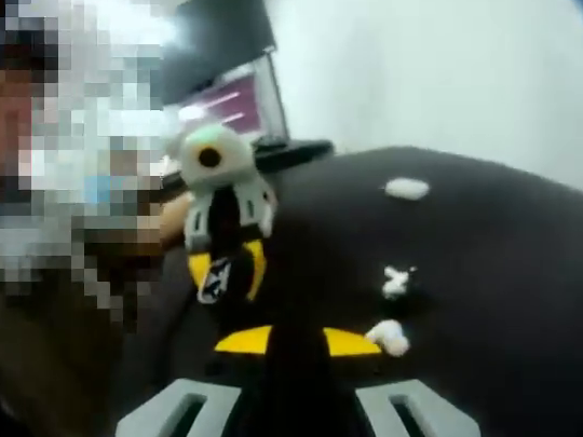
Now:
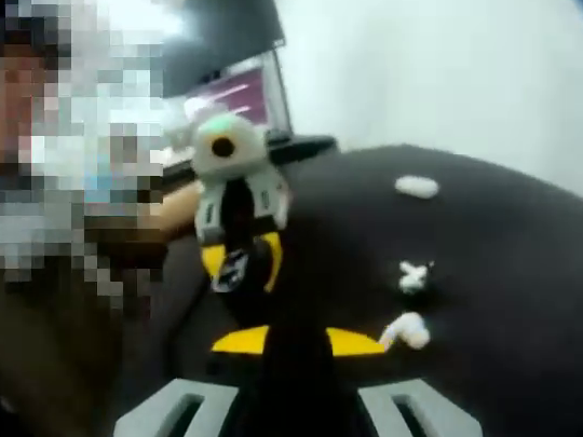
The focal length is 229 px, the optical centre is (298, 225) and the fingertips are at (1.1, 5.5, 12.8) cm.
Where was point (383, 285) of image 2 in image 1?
[370, 289]
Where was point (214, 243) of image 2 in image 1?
[200, 251]
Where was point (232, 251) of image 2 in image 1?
[217, 260]
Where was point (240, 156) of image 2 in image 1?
[227, 166]
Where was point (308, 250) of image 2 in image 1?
[294, 256]
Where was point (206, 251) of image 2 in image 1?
[193, 259]
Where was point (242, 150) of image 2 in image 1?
[228, 160]
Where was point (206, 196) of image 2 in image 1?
[195, 205]
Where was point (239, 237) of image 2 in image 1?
[224, 245]
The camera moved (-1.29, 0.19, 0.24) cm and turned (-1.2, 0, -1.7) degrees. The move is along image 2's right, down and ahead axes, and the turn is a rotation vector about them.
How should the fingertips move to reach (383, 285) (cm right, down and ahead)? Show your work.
In image 1: (370, 289)
Lens distortion: too large to triangulate
Depth by eye: about 15.7 cm
Right of the camera: about 6.4 cm
Down from the camera: about 4.5 cm
From the fingertips = (right, down, depth) - fingertips = (6.4, 4.5, 15.7) - (1.1, 5.5, 12.8) = (5.3, -1.0, 2.9) cm
Between the fingers? no
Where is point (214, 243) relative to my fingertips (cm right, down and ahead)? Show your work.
In image 1: (200, 251)
Lens distortion: too large to triangulate
Depth by eye: about 19.0 cm
Right of the camera: about -7.3 cm
Down from the camera: about 1.6 cm
From the fingertips = (right, down, depth) - fingertips = (-7.3, 1.6, 19.0) - (1.1, 5.5, 12.8) = (-8.4, -3.9, 6.2) cm
Between the fingers? no
